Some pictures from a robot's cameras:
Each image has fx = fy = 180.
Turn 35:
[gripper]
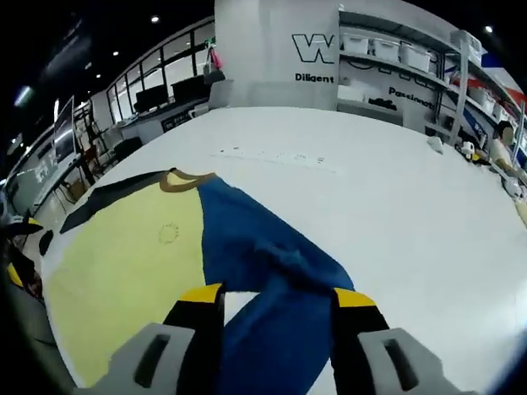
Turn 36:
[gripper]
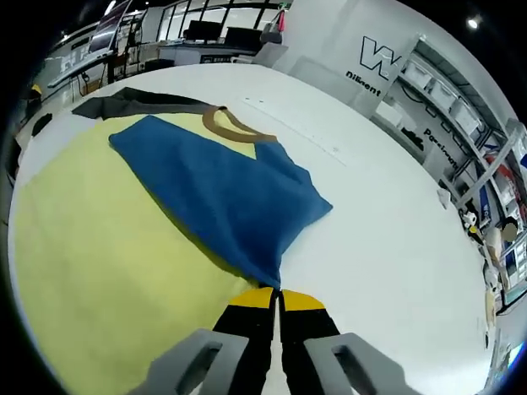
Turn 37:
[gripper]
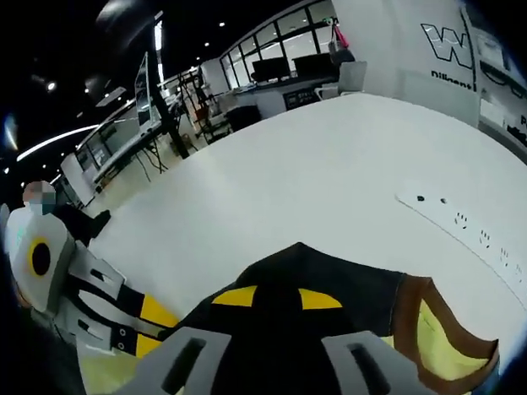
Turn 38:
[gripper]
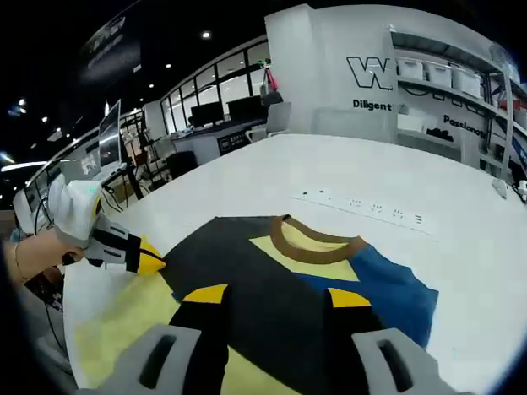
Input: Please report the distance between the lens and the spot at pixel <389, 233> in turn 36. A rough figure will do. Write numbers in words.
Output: Two hundred seven millimetres.
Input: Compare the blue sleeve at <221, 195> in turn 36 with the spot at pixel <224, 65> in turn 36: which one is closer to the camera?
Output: The blue sleeve at <221, 195> in turn 36.
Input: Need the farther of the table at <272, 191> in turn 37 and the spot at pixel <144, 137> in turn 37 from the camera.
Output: The spot at pixel <144, 137> in turn 37.
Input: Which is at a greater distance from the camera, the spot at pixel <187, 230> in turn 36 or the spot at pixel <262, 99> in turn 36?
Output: The spot at pixel <262, 99> in turn 36.
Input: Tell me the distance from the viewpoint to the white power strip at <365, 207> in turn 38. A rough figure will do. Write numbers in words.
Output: Two hundred eighty-one millimetres.
